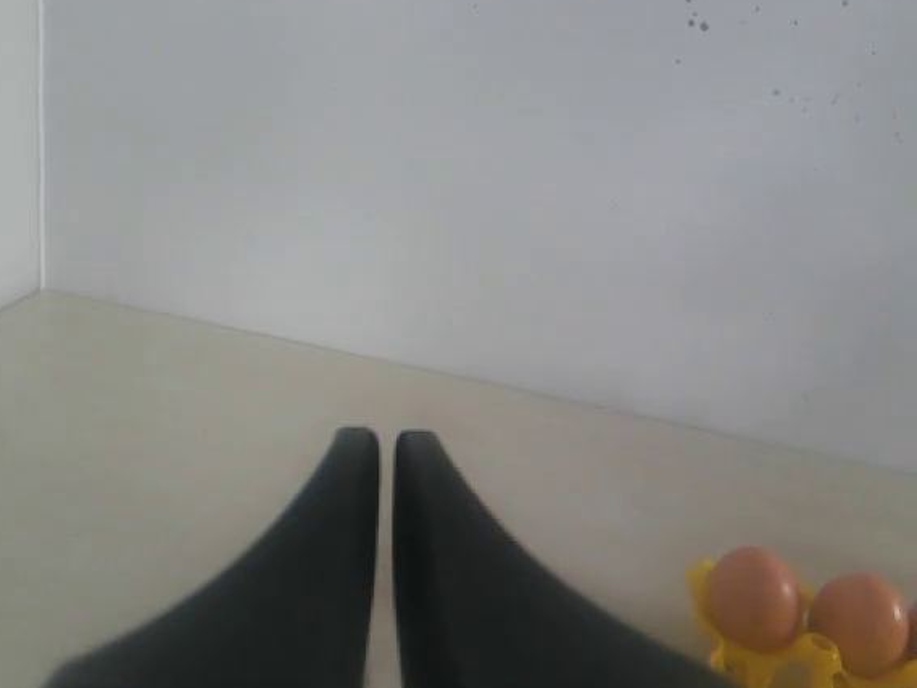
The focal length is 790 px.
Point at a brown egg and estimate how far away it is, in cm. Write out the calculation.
Pixel: (858, 611)
Opposite edges: (838, 646), (897, 591)
Size in the image = √((897 - 838)² + (646 - 591)²) = 81 px
Actual size ≈ 3.9 cm
Depth = focal length × actual size / size in the image = 790 × 3.9 / 81 = 38.0 cm
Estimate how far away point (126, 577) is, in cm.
42.5
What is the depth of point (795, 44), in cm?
56.6
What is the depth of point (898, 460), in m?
0.654
